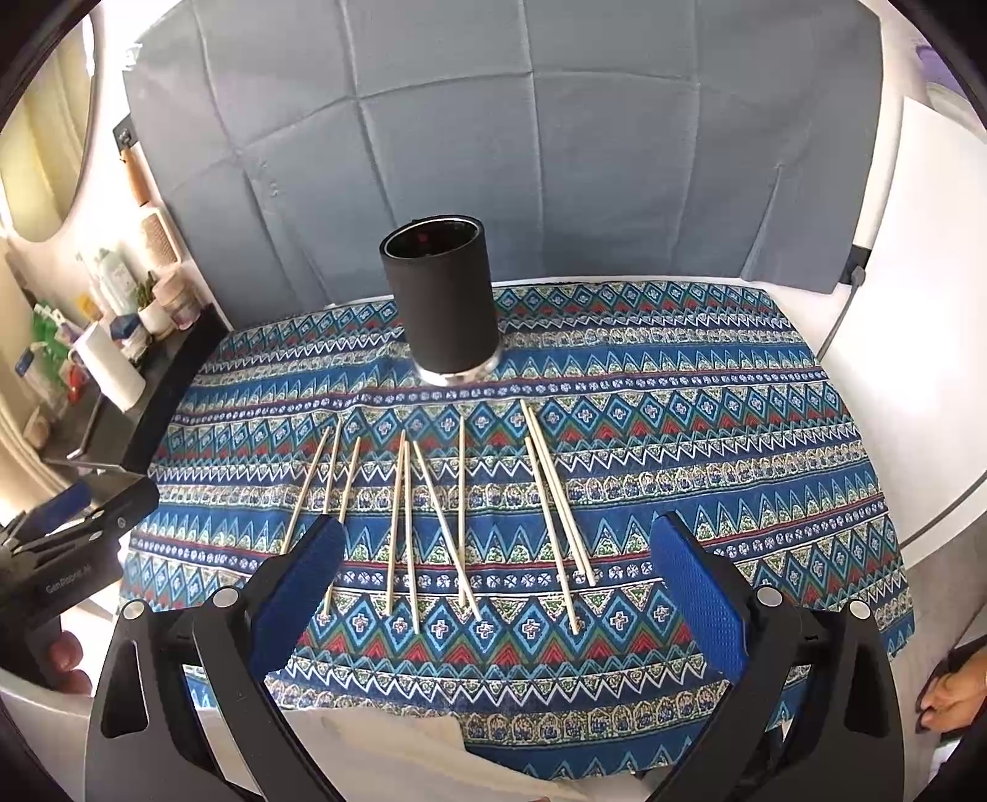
Query: What's the minimum gripper opening that fits around the black cylindrical holder at (437,266)? Round it. Reply in plain English.
Result: About 4 inches, judging by the image.
Query: Estimate depth: the patterned cloth at (686,399). Round it. Reply in plain English.
Result: Its depth is about 15 inches.
